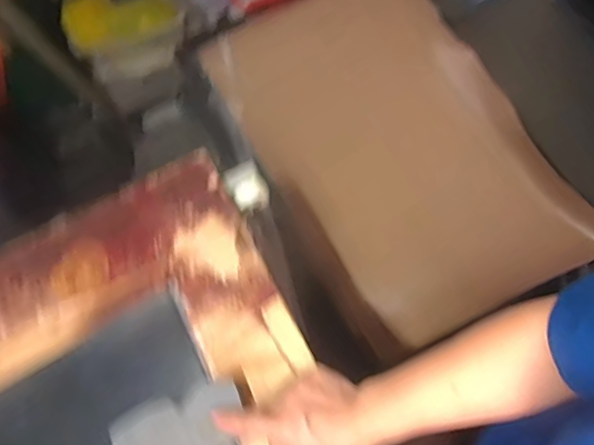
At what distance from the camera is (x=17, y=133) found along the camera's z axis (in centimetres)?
171.7

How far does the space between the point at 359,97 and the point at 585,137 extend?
3.169 ft

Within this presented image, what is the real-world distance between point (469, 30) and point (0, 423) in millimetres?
1772

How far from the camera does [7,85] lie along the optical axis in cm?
160.7

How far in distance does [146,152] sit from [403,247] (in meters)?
1.07

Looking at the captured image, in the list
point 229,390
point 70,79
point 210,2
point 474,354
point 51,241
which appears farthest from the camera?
point 210,2

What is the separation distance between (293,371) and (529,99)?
152.9 cm

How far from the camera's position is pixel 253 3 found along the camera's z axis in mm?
1544

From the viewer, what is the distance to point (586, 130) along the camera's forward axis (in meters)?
1.54

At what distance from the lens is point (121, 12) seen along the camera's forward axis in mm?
1599

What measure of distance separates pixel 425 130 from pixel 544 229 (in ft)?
1.11

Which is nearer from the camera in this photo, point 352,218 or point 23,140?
point 352,218

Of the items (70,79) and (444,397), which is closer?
(444,397)

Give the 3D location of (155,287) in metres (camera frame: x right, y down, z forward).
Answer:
(-0.158, 0.072, 0.621)

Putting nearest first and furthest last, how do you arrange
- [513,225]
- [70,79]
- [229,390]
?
[229,390] < [513,225] < [70,79]

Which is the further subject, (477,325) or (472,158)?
(472,158)

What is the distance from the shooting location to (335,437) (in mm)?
472

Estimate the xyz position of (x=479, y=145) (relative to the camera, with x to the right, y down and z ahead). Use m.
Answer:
(0.413, -0.172, 1.039)

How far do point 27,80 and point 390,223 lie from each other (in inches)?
49.30

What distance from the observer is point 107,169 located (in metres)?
1.91

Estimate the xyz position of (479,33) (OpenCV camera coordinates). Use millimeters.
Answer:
(706, -727, 1732)

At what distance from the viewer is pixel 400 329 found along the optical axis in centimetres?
93.2

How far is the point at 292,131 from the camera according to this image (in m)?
1.07
